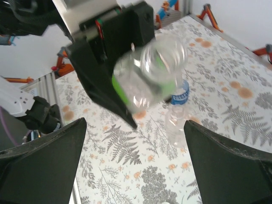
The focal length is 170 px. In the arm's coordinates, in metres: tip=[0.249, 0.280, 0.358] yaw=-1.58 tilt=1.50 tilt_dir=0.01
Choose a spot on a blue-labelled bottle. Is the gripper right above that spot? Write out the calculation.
Blue-labelled bottle: at (180, 97)
Spot straight below the gripper: (162, 187)
Error right in the image ≈ 0.071 m
Error up in the image ≈ 0.193 m
Image right, in the arm's axes = (cos(yaw), sin(yaw)) = (cos(-1.58), sin(-1.58)) = (-0.009, -1.000)
Image up, in the arm's axes = (-sin(yaw), cos(yaw)) = (1.000, -0.009)
Move = error right × image right + error up × image up = 0.071 × (-0.009, -1.000) + 0.193 × (1.000, -0.009) = (0.192, -0.073) m
New position = tip + move = (0.249, 0.280) + (0.192, -0.073) = (0.441, 0.207) m
Distance to move = √(0.192² + (-0.073)²) = 0.205 m
Lined up (within 0.02 m)? 0.205 ≥ 0.02, so no
